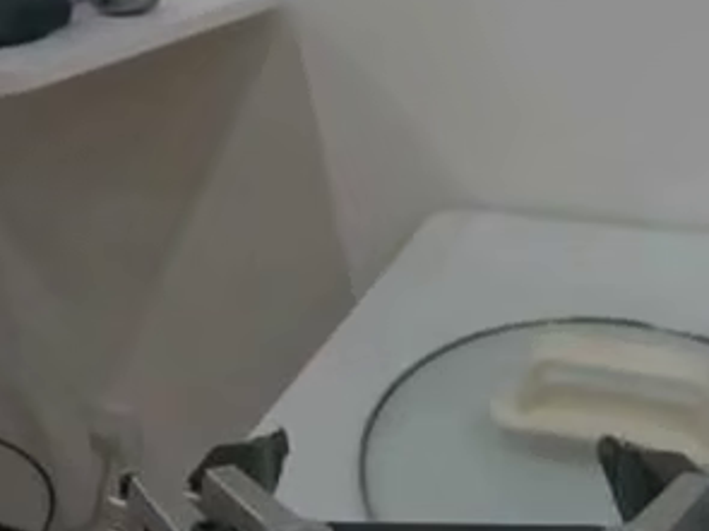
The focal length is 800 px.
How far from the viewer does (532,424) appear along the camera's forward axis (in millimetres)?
427

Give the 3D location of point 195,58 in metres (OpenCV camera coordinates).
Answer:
(-0.161, -0.211, 0.824)

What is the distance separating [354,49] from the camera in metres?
0.749

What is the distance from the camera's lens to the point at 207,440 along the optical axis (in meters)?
1.059

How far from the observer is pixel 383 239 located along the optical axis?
0.819 metres

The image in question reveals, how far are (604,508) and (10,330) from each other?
0.947 meters

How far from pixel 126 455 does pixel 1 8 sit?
0.740 meters

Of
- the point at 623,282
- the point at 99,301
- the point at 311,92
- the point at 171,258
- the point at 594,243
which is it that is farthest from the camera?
the point at 99,301

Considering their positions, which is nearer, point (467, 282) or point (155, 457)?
point (467, 282)

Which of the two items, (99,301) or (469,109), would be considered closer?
(469,109)

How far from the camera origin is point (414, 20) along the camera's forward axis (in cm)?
71.5

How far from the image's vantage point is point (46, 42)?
574 mm

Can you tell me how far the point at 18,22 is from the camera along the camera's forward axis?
0.557 meters

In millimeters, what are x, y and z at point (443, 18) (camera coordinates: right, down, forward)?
(80, -220, 703)

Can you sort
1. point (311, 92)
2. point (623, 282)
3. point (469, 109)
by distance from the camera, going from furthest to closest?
point (311, 92), point (469, 109), point (623, 282)

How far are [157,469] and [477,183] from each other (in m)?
0.650

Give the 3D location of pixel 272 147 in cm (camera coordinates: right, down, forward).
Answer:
(-8.3, -12.2, 83.0)

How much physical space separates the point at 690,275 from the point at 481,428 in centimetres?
25.5

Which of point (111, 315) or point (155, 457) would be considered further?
point (155, 457)

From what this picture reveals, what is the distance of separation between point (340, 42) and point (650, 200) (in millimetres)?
322

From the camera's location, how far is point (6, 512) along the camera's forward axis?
52.48 inches

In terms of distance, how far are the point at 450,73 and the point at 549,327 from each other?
0.922ft

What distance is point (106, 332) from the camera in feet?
3.448
